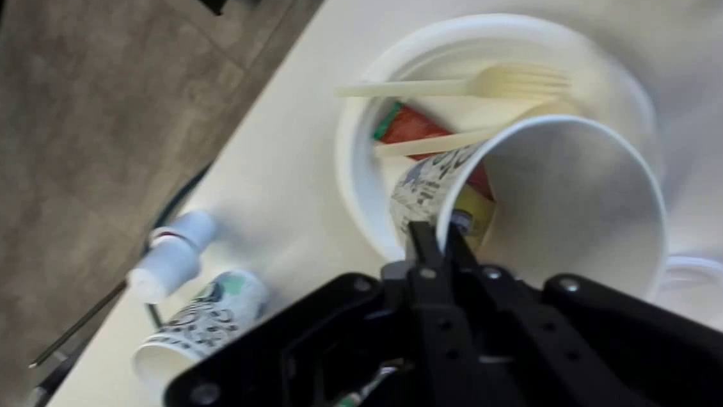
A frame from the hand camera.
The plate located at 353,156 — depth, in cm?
36.6 cm.

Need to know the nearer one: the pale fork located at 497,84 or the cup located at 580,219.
The cup.

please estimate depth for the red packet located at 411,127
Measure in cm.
34.9 cm.

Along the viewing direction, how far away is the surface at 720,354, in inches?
3.8 in.

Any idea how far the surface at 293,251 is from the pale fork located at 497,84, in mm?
242 mm.

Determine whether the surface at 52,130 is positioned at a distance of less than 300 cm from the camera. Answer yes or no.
Yes.

